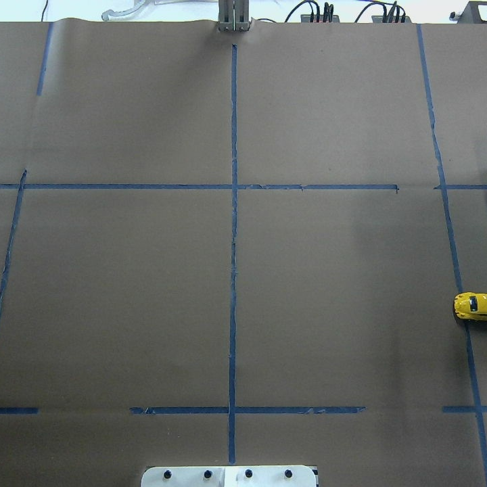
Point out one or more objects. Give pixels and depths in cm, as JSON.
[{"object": "aluminium frame post", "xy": [233, 15], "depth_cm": 99.2}, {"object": "black power strip", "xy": [328, 15], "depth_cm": 112.3}]
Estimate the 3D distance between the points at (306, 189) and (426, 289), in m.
0.280
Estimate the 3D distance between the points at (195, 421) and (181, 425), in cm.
2.2
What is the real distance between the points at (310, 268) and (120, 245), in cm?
34.4
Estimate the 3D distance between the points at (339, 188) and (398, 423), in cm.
42.2
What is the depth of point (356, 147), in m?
0.931
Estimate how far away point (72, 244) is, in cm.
85.5
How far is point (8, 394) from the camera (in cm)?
76.1
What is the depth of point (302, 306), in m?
0.817
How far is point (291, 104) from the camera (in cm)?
96.8
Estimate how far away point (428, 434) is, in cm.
74.7
